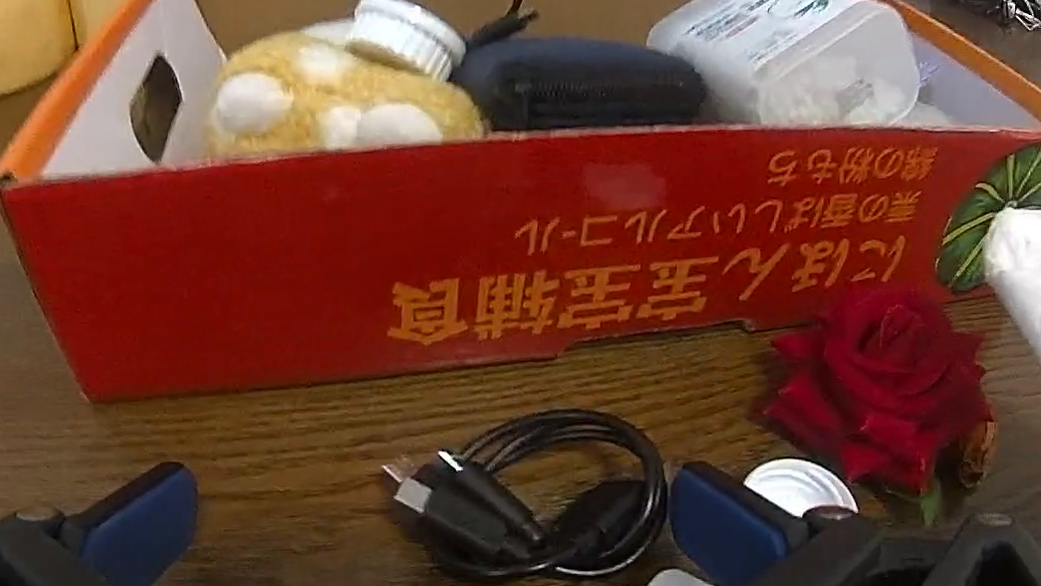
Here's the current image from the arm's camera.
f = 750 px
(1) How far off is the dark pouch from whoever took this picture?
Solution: 21.5 centimetres
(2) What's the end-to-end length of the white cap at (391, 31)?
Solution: 3.9 centimetres
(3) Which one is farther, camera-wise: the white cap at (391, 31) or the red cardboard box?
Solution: the white cap
